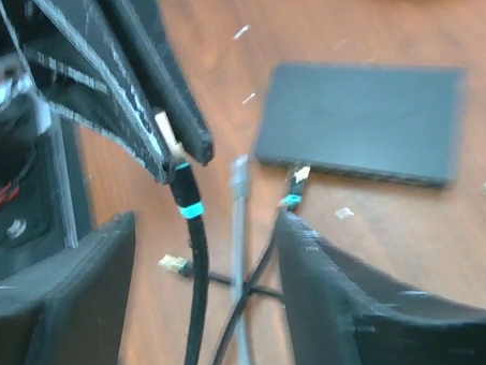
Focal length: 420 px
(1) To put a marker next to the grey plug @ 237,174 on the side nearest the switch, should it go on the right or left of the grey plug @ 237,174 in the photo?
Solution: right
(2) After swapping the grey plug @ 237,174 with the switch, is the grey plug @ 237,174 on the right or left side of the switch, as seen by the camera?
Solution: right
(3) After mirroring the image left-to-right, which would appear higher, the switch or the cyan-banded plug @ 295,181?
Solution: the switch
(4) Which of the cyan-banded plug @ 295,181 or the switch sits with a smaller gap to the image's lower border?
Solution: the cyan-banded plug
